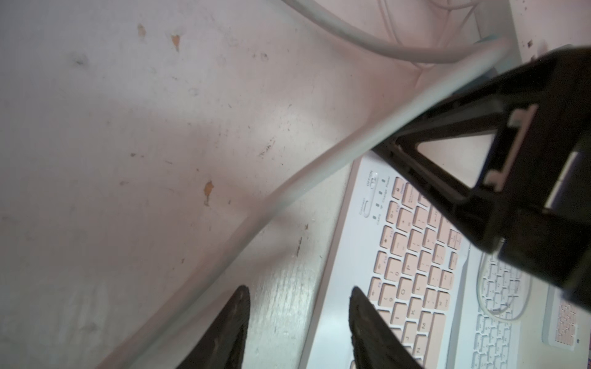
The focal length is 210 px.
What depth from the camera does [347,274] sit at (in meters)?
0.130

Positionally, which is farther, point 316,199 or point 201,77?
point 316,199

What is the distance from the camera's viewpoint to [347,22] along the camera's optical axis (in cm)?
13.1

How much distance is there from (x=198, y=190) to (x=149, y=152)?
0.024 meters

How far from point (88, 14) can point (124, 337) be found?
0.116 m

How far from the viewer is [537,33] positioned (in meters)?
0.210

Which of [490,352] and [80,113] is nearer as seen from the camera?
[80,113]

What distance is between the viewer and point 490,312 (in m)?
0.211

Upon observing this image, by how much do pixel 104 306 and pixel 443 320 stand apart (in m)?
0.230

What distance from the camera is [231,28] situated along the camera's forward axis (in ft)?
0.325

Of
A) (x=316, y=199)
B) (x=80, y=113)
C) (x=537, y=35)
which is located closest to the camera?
(x=80, y=113)

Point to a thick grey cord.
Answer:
(288,188)

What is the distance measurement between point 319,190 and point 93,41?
115mm

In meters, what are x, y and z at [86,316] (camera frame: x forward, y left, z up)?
(0.076, 0.078, -0.047)

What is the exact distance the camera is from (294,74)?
11.4cm

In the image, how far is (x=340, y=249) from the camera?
0.419 feet

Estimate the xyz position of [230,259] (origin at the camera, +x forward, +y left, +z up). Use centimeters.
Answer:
(10.0, 3.2, -3.5)

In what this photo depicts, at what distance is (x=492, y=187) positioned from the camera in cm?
8.5
